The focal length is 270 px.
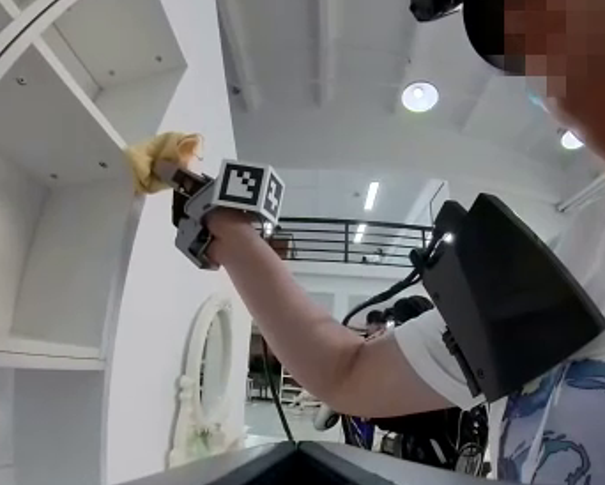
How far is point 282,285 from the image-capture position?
341 mm

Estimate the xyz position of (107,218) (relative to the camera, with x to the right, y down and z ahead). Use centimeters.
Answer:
(-31.1, -5.2, 38.3)

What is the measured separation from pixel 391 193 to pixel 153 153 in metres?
5.664

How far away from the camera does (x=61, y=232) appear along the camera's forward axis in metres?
0.382

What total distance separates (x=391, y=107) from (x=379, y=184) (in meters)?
1.523

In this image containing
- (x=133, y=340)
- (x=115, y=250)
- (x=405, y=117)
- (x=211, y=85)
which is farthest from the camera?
(x=405, y=117)

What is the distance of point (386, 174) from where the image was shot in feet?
17.587

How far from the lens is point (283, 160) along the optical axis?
5.576 metres

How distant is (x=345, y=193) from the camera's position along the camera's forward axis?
5670 mm

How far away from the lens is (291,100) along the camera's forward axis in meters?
4.787

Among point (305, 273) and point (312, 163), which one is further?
point (312, 163)

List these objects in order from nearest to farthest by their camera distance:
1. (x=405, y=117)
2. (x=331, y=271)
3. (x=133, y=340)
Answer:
(x=133, y=340), (x=331, y=271), (x=405, y=117)

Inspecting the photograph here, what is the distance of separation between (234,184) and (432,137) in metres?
5.486

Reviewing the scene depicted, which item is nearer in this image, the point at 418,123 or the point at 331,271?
the point at 331,271

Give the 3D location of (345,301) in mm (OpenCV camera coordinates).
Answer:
(651, 868, 3878)

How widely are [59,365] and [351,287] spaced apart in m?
3.901

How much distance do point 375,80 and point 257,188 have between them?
16.267 feet

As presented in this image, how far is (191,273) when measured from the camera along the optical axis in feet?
3.607

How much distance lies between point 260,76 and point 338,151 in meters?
1.934

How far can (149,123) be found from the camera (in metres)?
0.465

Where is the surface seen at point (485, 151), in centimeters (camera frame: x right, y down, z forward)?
(351.3, -194.0, 473.5)

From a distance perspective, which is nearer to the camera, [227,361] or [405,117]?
[227,361]

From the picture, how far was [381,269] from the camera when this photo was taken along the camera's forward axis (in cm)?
401.4
